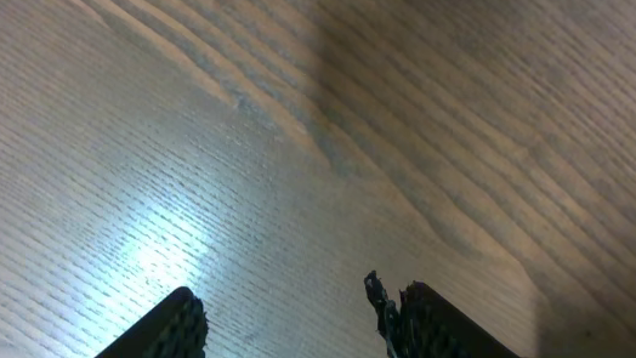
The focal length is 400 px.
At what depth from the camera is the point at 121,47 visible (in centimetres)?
19.5

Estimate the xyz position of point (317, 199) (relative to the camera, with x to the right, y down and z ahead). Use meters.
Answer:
(-0.001, 0.011, 0.219)

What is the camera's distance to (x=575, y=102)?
224mm

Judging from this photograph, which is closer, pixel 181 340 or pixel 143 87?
pixel 181 340

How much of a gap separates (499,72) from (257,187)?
14.6cm

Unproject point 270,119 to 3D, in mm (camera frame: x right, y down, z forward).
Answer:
(-26, -32, 209)

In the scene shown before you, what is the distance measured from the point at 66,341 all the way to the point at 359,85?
8.58 inches

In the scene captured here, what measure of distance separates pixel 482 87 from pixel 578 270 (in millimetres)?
126

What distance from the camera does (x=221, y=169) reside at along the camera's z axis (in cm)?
21.0

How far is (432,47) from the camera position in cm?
21.1

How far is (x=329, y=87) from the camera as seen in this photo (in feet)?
0.69

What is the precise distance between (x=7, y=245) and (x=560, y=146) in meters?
0.31

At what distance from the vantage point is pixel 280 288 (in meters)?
0.23

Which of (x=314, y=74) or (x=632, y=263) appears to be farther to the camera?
(x=632, y=263)

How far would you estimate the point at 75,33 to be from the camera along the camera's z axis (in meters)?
0.19

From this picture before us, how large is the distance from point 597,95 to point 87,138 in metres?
0.28

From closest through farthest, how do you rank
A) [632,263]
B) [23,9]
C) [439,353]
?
[439,353]
[23,9]
[632,263]

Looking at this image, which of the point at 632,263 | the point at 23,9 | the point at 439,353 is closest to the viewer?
the point at 439,353

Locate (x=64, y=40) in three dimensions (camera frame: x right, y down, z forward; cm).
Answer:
(-12.9, -7.0, 19.1)

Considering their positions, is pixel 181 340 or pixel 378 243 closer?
pixel 181 340

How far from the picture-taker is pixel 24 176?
0.20 meters

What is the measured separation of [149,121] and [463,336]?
0.18 metres

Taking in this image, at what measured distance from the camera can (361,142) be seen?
0.708ft
